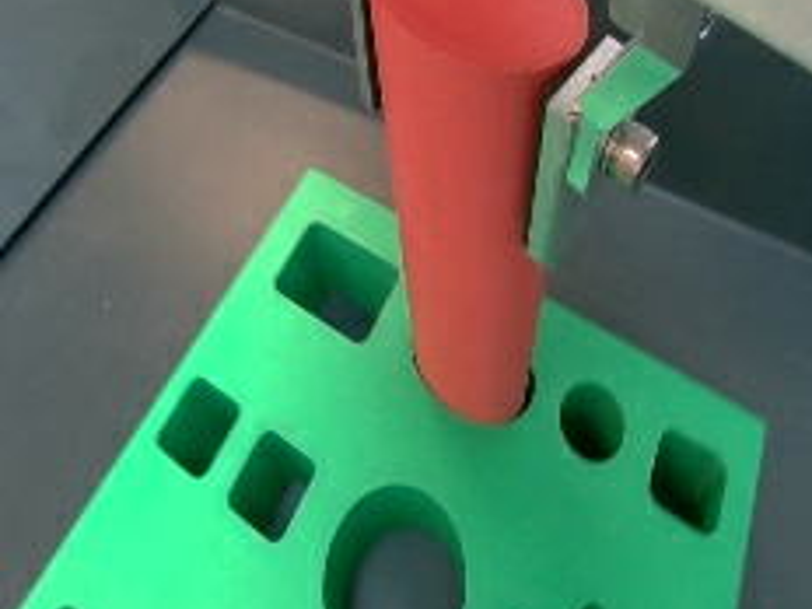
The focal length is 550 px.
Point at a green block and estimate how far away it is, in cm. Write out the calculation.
Position in the image: (614, 512)
Opposite edges: (131, 442), (761, 442)
Span in pixels = 761 - 131 = 630 px
True span: about 25.6 cm
Distance = focal length * true span / span in pixels = 550 * 25.6 / 630 = 22.3 cm
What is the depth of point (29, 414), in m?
0.283
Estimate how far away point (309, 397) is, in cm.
23.1
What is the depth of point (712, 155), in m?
0.310
